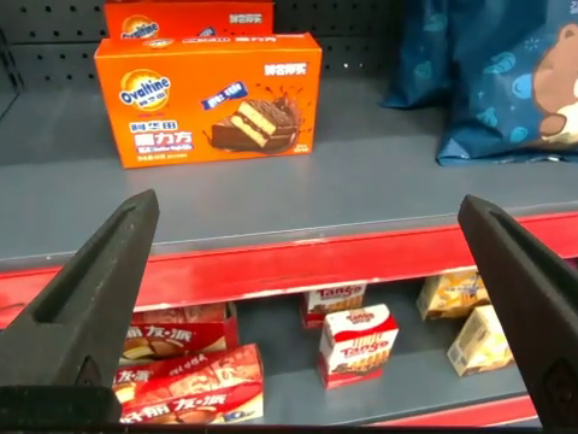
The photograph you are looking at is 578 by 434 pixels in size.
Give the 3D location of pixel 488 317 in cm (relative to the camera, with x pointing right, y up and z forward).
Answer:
(27.9, -14.1, 55.5)

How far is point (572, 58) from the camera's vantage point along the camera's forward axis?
0.314 metres

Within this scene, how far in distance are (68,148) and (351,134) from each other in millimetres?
270

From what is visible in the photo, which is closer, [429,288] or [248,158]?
[248,158]

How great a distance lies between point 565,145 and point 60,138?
0.465 meters

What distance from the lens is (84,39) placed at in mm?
414

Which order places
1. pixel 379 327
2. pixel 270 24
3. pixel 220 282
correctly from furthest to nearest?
1. pixel 379 327
2. pixel 270 24
3. pixel 220 282

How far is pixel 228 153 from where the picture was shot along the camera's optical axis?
0.346 m

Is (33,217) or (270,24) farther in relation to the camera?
(270,24)

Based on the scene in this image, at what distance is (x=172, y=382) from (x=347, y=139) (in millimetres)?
358

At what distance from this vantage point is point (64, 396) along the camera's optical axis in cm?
6.2

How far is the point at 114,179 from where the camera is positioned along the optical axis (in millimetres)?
328

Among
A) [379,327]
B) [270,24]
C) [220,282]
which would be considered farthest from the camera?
[379,327]

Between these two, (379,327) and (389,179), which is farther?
(379,327)

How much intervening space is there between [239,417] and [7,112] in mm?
469

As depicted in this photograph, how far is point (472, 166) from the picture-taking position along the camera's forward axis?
0.368 meters

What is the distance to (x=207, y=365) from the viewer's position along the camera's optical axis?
50.9 cm

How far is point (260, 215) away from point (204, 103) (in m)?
0.099

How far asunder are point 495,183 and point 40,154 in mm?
405

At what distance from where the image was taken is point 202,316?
1.817 feet

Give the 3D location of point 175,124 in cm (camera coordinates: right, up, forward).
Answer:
(-9.1, 7.5, 31.7)

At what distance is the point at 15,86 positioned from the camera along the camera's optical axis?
0.432 m

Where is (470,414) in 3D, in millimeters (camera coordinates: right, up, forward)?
(280, -304, 612)
